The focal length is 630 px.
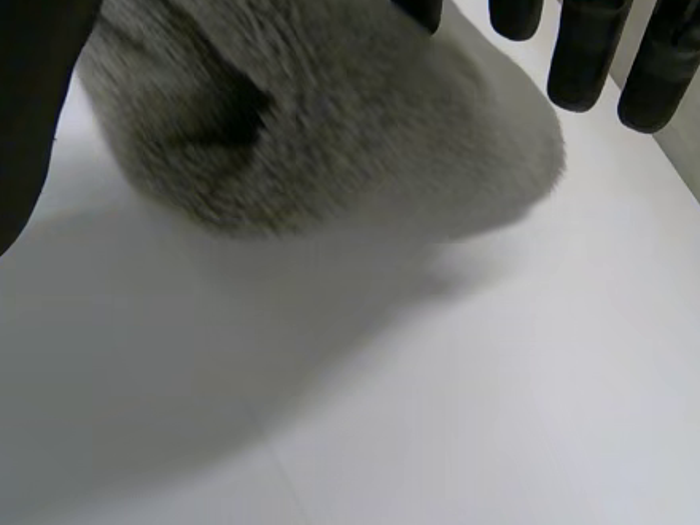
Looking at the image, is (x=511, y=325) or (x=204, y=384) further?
(x=511, y=325)

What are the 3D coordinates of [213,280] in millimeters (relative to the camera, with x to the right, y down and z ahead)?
(-35, 5, 165)

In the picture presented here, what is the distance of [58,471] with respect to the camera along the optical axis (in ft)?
0.397

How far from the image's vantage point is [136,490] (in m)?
0.127

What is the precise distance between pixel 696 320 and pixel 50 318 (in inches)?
14.69

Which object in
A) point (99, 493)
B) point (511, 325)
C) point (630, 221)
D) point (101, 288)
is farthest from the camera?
point (630, 221)

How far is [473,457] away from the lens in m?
0.187

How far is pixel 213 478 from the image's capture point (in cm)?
13.7

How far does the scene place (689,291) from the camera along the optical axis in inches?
15.85

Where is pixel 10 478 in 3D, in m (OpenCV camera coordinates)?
(-0.061, 0.039, 0.116)

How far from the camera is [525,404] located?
0.715ft

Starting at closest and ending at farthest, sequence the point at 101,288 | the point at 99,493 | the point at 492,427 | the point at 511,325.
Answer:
the point at 99,493 < the point at 101,288 < the point at 492,427 < the point at 511,325

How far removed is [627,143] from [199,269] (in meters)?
0.442

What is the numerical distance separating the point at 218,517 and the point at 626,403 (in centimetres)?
19.6

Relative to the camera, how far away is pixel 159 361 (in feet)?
0.474

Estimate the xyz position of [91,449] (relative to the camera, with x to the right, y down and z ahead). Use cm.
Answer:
(-5.1, 3.7, 12.6)

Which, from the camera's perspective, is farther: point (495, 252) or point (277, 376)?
point (495, 252)

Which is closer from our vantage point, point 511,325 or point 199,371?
point 199,371

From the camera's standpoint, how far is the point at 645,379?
28.7 centimetres

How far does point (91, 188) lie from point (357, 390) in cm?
8.6

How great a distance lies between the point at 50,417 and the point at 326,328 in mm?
76

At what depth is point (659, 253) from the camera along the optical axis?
15.87 inches

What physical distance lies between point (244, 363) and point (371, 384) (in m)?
0.040
